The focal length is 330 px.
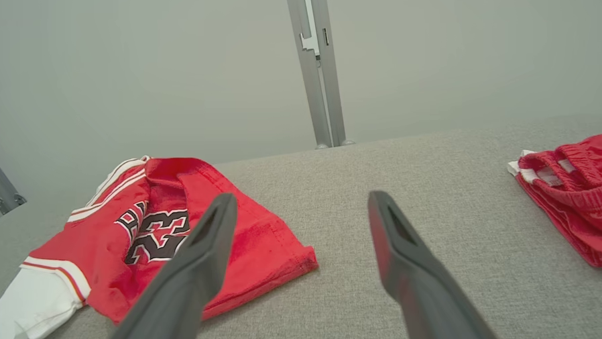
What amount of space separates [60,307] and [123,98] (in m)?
0.64

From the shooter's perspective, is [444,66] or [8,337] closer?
[8,337]

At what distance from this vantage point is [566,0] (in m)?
0.63

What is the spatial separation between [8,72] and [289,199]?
889 mm

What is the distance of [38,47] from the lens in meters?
0.76

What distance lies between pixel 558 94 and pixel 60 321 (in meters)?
0.93

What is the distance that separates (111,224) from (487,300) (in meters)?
0.36

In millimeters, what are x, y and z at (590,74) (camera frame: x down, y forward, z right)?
(-197, 686, 599)

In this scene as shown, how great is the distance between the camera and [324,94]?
2.544 feet

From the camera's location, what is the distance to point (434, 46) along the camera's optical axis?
2.290 feet

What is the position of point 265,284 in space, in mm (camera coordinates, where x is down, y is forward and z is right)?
(96, 271, -29)

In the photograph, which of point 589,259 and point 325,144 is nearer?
point 589,259

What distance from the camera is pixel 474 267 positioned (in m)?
0.27

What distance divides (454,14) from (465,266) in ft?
1.90

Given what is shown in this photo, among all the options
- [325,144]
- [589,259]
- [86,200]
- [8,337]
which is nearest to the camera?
[589,259]

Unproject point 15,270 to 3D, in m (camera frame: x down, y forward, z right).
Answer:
(0.127, 0.391, -0.359)

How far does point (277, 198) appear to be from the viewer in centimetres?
40.4

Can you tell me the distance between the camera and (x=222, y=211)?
0.10 m

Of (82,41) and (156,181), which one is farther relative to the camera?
(82,41)

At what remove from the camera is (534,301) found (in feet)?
0.77

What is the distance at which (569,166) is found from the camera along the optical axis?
0.32 meters

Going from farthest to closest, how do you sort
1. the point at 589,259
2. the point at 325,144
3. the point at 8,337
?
1. the point at 325,144
2. the point at 8,337
3. the point at 589,259

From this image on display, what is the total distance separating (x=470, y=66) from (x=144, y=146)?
81.3cm
